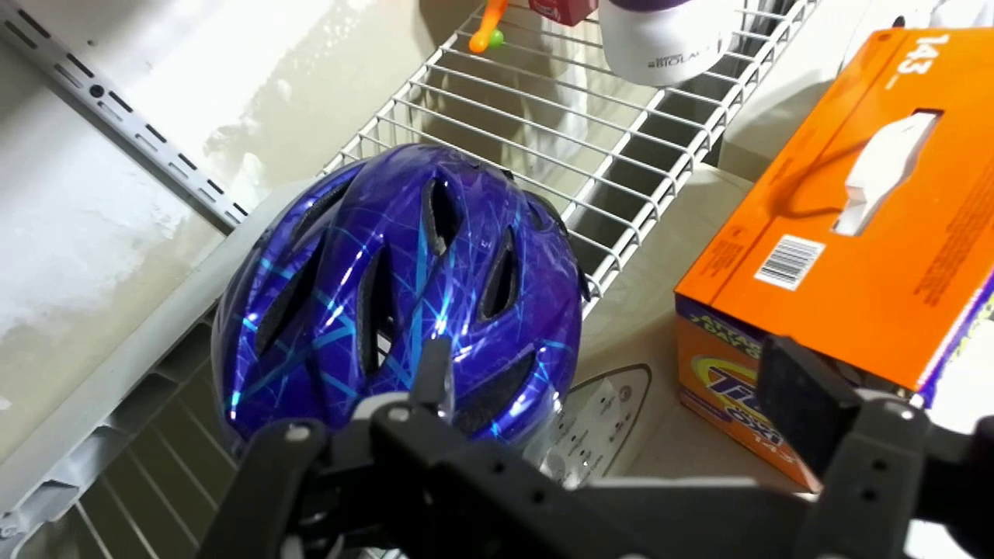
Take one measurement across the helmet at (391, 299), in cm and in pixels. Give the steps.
Real span ≈ 19.0 cm
Endpoints: (223, 297), (581, 302)
Span in pixels = √((581 − 223)² + (302 − 297)²) = 358 px
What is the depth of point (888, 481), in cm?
8.7
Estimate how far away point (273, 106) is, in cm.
51.4
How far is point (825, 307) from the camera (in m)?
0.346
